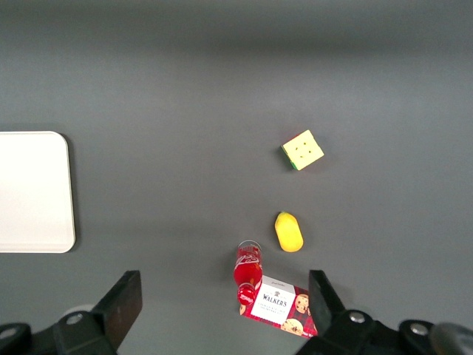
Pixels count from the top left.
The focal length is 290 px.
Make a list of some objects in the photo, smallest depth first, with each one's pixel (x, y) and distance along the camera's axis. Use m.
- red bottle: [247, 272], 0.485 m
- yellow sponge block: [303, 150], 0.533 m
- yellow plastic object: [287, 228], 0.561 m
- red cookie box: [283, 306], 0.586 m
- white tray: [36, 214], 0.623 m

